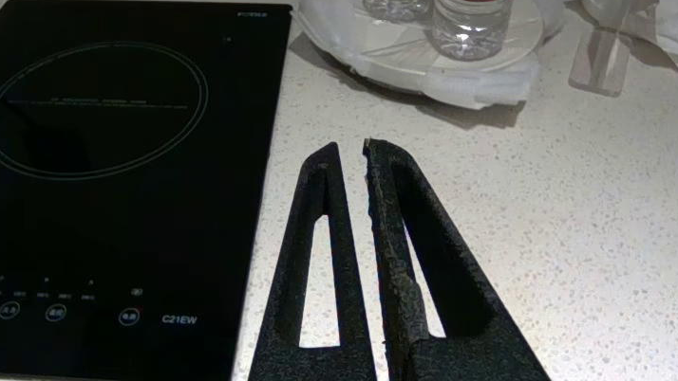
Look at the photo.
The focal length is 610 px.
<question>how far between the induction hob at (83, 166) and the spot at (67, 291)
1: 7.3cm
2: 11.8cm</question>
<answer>2</answer>
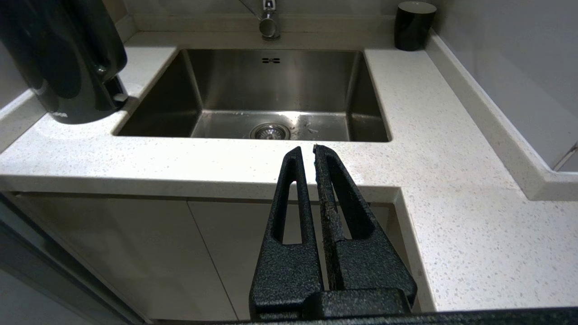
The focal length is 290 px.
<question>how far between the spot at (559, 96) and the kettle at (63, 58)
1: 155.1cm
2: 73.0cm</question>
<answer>2</answer>
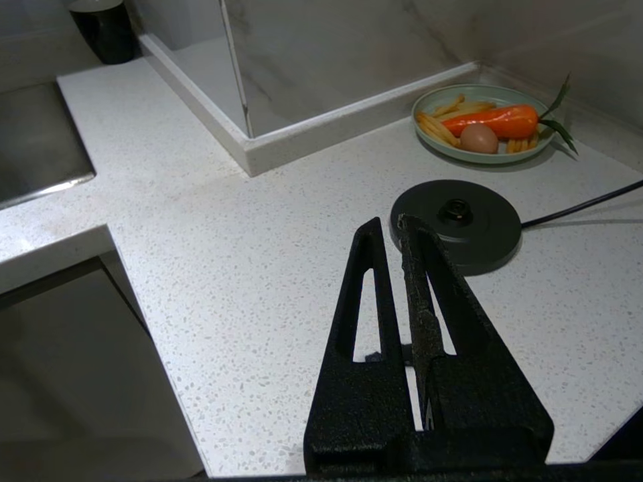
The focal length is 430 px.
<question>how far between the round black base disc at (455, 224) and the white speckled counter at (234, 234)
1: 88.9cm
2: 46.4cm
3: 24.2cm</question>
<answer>3</answer>
